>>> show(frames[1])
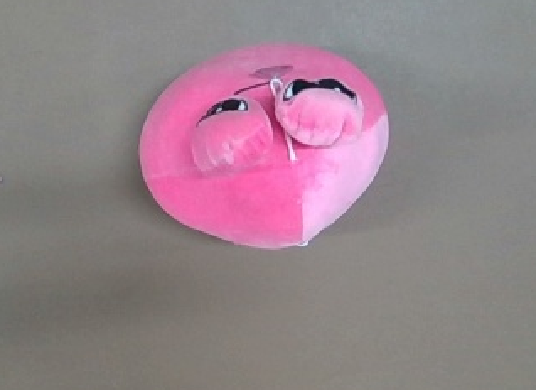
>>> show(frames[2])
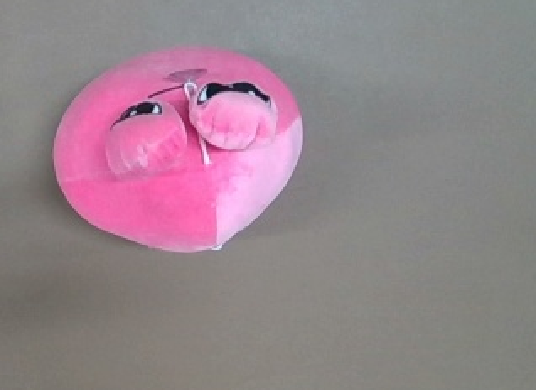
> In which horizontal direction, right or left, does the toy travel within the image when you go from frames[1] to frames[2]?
Left.
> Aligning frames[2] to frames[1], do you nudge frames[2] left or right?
Right.
